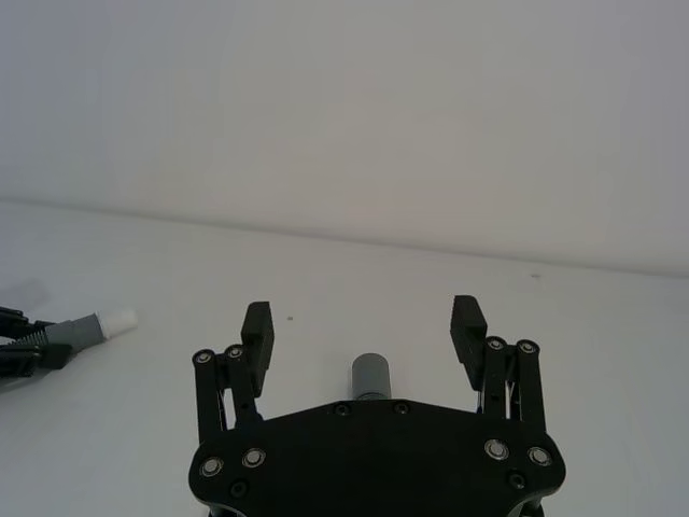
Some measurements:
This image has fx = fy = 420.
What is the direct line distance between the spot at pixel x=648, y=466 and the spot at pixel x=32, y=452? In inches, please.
15.3in
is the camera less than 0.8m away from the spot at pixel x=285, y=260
Yep
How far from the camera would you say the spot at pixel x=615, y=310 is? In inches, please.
15.7in
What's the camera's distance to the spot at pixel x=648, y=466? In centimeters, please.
26.8cm
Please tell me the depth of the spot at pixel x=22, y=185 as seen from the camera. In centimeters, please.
55.1cm
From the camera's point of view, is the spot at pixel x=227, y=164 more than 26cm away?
Yep
